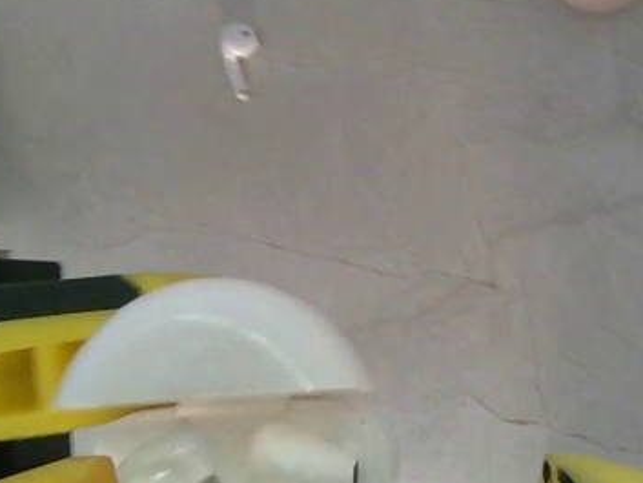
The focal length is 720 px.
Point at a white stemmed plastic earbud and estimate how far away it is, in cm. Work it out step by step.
Location: (237, 39)
Edges: (239, 24), (239, 99)
Size in the image = 99 - 24 = 75 px
Actual size ≈ 3.3 cm
Distance from the camera = focal length · actual size / size in the image = 720 · 3.3 / 75 = 31.7 cm
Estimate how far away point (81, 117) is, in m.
0.359
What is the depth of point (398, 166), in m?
0.301
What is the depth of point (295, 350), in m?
0.098
